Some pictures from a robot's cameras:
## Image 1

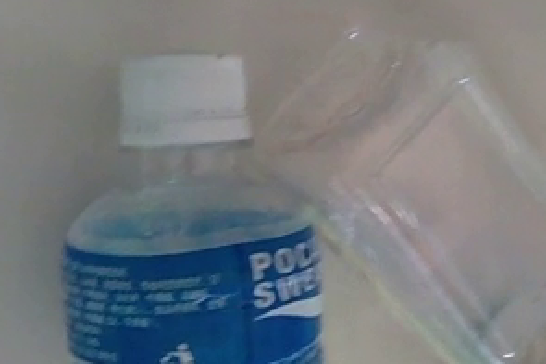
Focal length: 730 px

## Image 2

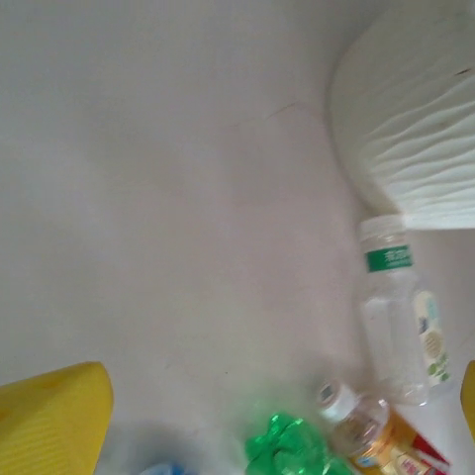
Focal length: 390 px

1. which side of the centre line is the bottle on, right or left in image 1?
left
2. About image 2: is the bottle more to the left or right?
right
